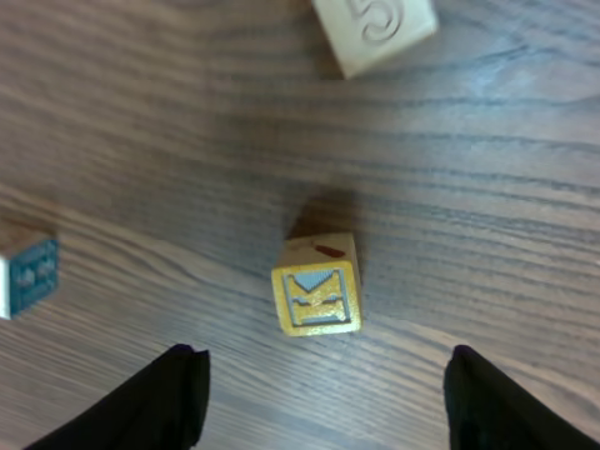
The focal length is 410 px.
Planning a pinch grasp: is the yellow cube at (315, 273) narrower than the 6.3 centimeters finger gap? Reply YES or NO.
YES
